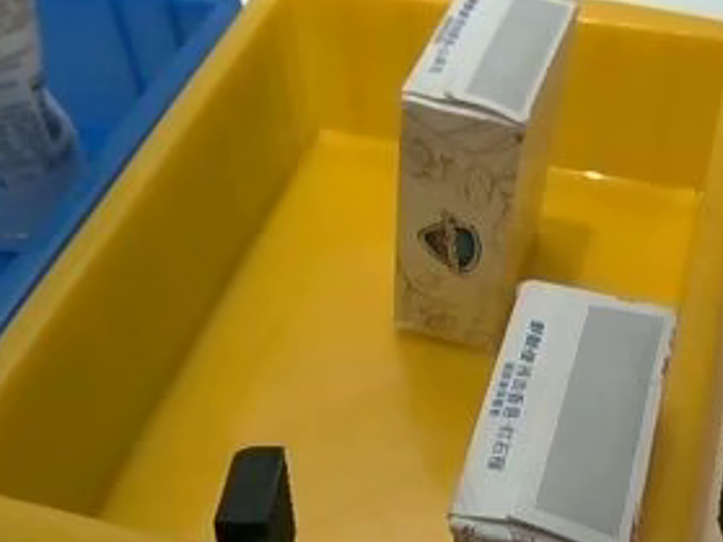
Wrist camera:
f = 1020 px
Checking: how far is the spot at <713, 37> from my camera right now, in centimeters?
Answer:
Roughly 32.0 cm.
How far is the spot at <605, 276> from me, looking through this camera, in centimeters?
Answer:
Roughly 34.7 cm.
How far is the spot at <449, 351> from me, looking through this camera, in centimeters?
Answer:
Roughly 32.5 cm.
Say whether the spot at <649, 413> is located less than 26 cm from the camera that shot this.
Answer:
Yep.
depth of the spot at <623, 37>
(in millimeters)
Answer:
Roughly 334 mm.
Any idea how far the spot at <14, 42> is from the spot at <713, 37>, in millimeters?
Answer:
Roughly 217 mm.
